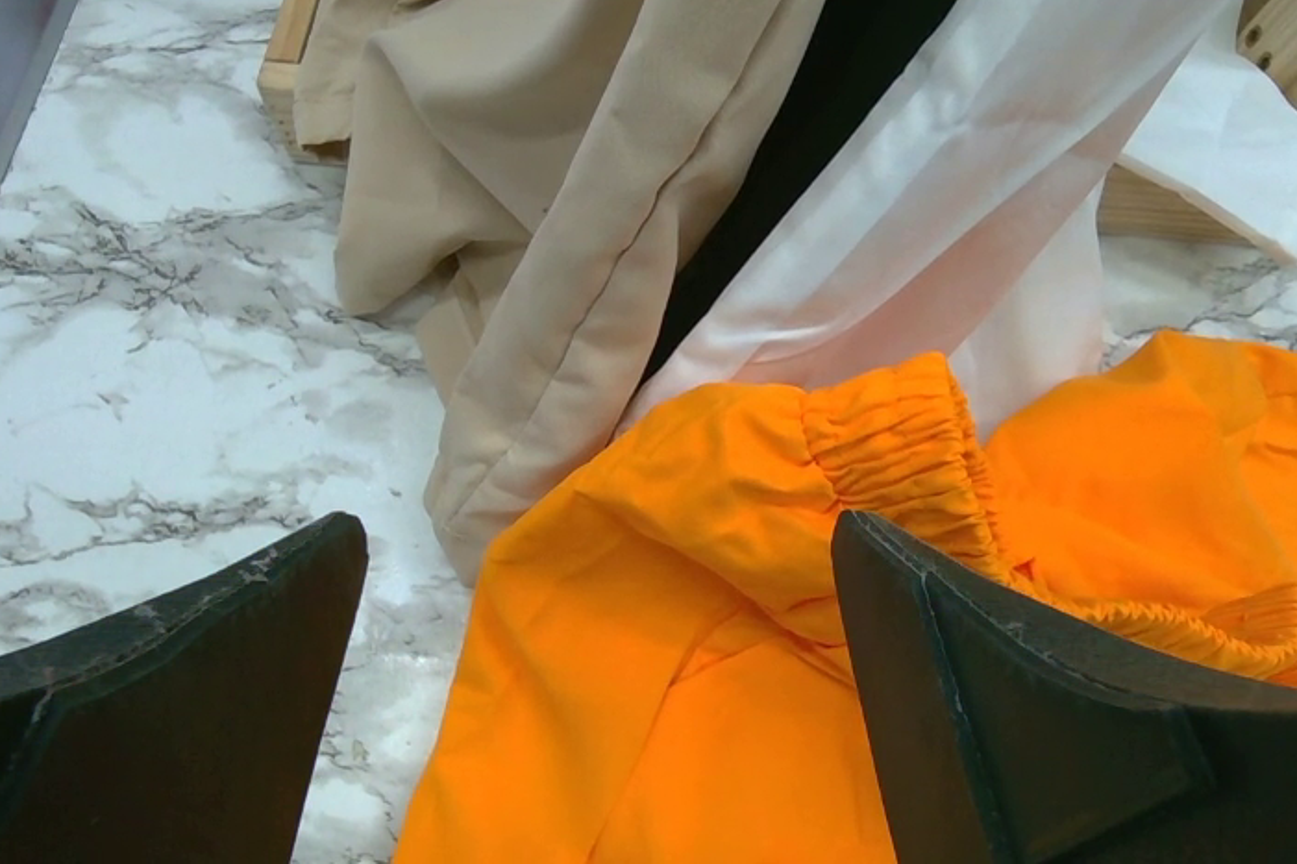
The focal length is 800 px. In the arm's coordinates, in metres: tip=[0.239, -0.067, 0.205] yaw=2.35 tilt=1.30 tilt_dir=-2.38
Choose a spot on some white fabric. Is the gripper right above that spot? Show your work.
White fabric: pixel (926, 254)
Going straight down, the gripper lands at: (594, 656)
Gap right in the image ≈ 0.086 m
Gap up in the image ≈ 0.088 m
Image right, in the arm's axes = (cos(yaw), sin(yaw)) = (cos(2.35), sin(2.35)) = (-0.703, 0.711)
Image up, in the arm's axes = (-sin(yaw), cos(yaw)) = (-0.711, -0.703)
Move = gap right × image right + gap up × image up = 0.086 × (-0.703, 0.711) + 0.088 × (-0.711, -0.703) = (-0.123, -0.001) m
Target = tip + move = (0.239, -0.067) + (-0.123, -0.001) = (0.116, -0.068) m
Length of the move = √((-0.123)² + (-0.001)²) = 0.123 m
Lined up (within 0.02 m)? 0.123 ≥ 0.02, so no
